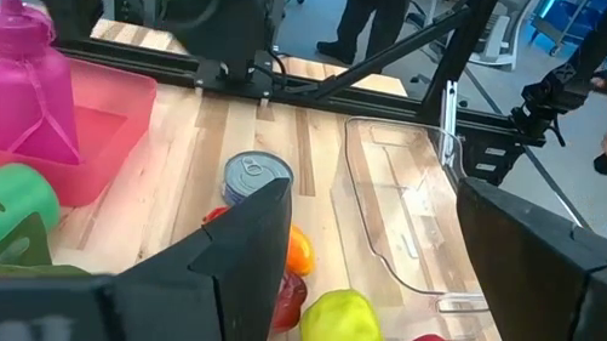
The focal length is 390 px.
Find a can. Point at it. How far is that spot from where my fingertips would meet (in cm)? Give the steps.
Where the fingertips would meet: at (380, 195), depth: about 11.0 cm
Can: at (253, 169), depth: about 48.8 cm
Forward = object depth - fingertip depth = 48.8 - 11.0 = 37.8 cm
Right of the fingertips: about -12.2 cm
Down from the fingertips: about 3.4 cm
Total distance = sqrt(forward^2 + right^2 + down^2) = sqrt(37.8^2 + (-12.2)^2 + 3.4^2) = 39.9 cm
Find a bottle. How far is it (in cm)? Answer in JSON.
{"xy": [22, 68], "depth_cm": 34.9}
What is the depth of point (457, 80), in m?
0.710
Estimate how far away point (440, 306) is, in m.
0.353
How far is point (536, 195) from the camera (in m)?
2.233
